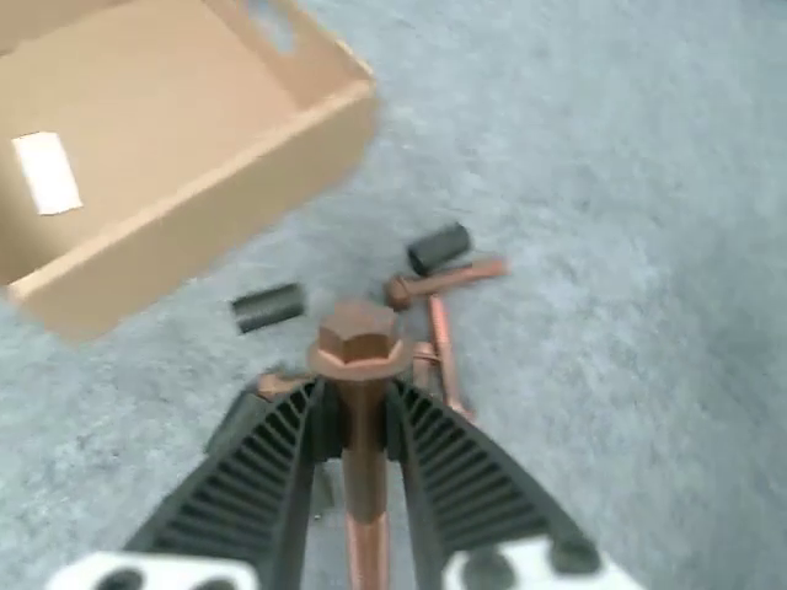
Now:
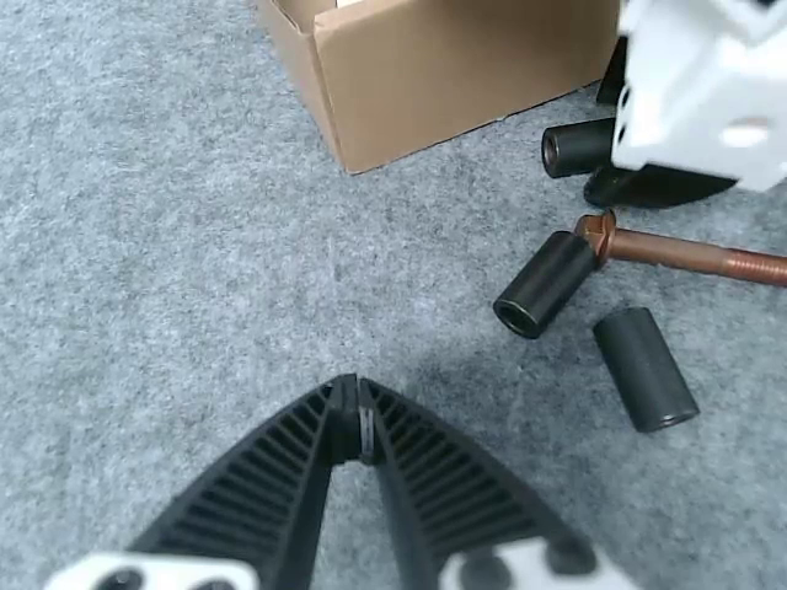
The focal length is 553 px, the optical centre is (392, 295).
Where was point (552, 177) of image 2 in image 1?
[244, 332]
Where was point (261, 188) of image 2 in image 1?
[2, 374]
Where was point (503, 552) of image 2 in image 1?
on the gripper
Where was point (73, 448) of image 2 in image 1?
out of view
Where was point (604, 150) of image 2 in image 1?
[273, 315]
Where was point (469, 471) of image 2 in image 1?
on the gripper
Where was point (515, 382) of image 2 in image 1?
hidden
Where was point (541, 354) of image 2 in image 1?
hidden
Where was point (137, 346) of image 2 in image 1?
out of view
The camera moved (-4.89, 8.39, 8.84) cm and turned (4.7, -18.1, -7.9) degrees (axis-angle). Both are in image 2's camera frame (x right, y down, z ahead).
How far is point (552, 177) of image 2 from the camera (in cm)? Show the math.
Same point in image 1: (244, 332)
Lens distortion: small
Without the rotation = (244, 332) rotated by (-4.7, 18.1, 7.9) degrees = (415, 368)
Parallax in y = 368 - 177 = 191 px
Pixels from centre = 368 - 295 = 73 px
Depth = (focal length * move down - pixels from centre * move ahead) / parallax = (553 * 8.39 - 73 * 8.84) / 191 = (4639.67 - 645.32) / 191 = 3994.35 / 191 = 20.9 cm
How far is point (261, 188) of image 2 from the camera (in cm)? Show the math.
Same point in image 1: (2, 374)
Lens distortion: small
Without the rotation = (2, 374) rotated by (-4.7, 18.1, 7.9) degrees = (210, 370)
Parallax in y = 370 - 188 = 182 px
Pixels from centre = 370 - 295 = 75 px
Depth = (focal length * move down - pixels from centre * move ahead) / parallax = (553 * 8.39 - 75 * 8.84) / 182 = (4639.67 - 663) / 182 = 3976.67 / 182 = 21.8 cm
